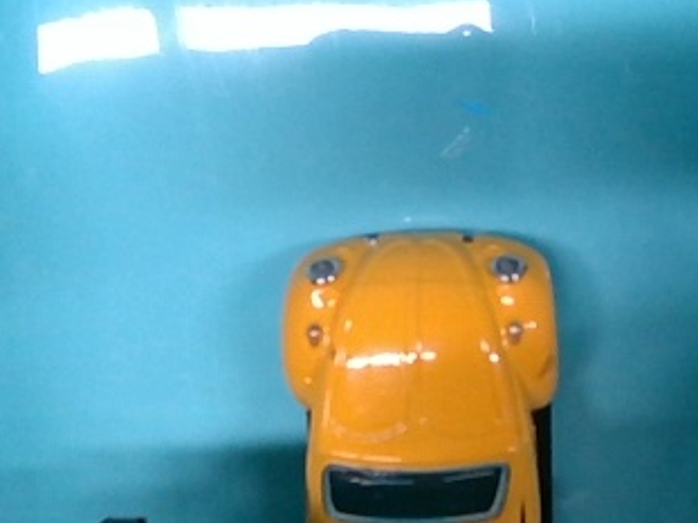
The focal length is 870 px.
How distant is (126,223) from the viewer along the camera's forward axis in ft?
0.569

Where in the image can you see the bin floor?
(75, 263)

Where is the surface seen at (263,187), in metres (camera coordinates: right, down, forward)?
(-0.016, -0.014, 0.169)

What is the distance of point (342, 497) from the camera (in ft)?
0.473

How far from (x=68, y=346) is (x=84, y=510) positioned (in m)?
0.035

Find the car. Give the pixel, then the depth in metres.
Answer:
(418, 483), 0.141 metres

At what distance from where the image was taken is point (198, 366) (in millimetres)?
178

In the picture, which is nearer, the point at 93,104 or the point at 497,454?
the point at 497,454

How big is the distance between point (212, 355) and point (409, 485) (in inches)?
2.13

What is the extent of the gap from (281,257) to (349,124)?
29 millimetres

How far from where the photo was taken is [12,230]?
0.580 feet

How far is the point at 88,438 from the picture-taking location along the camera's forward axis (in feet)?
0.606

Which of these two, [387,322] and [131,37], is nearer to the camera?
[387,322]

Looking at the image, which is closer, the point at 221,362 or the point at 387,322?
the point at 387,322

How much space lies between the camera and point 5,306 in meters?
0.180

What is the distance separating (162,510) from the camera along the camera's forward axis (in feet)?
0.611

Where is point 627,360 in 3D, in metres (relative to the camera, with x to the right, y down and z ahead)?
(0.055, 0.019, 0.166)

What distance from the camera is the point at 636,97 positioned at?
0.154m
